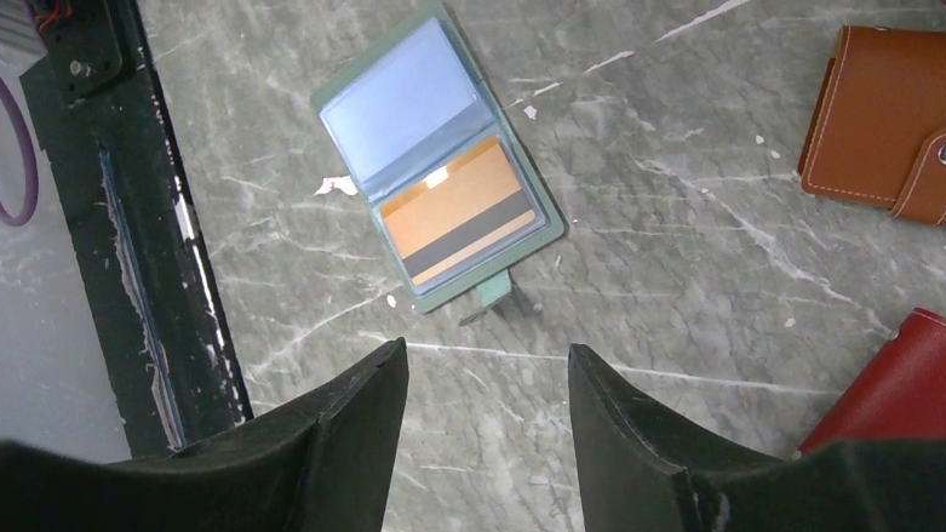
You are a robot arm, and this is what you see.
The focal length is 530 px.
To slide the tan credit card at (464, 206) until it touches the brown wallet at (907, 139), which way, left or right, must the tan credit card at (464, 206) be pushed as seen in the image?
right
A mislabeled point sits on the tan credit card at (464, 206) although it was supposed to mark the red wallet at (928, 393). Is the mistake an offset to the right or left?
left
